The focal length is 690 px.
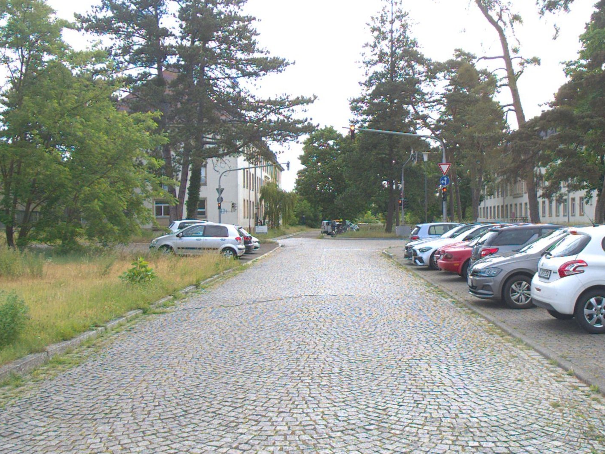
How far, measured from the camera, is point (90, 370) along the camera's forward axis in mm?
7550

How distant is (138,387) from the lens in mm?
6646

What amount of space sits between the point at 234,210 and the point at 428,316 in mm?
57184

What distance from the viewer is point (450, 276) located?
63.9 feet

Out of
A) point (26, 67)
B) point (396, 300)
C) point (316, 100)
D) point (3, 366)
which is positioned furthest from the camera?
point (316, 100)

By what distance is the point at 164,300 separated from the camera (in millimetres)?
14010

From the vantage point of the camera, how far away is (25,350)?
818 centimetres

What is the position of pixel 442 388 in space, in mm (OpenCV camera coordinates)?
(1292, 1423, 6298)

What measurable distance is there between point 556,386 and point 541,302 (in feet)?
13.0

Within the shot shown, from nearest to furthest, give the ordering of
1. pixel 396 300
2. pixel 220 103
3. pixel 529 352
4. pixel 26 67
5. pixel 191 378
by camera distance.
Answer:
pixel 191 378, pixel 529 352, pixel 396 300, pixel 26 67, pixel 220 103

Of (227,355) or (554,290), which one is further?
(554,290)

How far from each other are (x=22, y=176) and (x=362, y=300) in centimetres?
1892

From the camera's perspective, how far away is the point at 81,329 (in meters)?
9.81

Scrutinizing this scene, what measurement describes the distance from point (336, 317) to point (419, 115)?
57.0 metres

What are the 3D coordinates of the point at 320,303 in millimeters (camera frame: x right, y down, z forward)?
(346, 1371, 12979)

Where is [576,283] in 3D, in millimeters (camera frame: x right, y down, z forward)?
(3918, 770, 9679)

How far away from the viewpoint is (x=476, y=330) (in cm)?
1022

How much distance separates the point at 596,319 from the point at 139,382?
637 cm

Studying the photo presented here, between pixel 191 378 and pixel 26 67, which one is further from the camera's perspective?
pixel 26 67

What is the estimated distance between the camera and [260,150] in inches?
2030

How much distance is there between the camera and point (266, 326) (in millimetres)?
10215

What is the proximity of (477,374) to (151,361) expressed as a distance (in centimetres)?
366

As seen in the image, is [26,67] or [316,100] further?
[316,100]
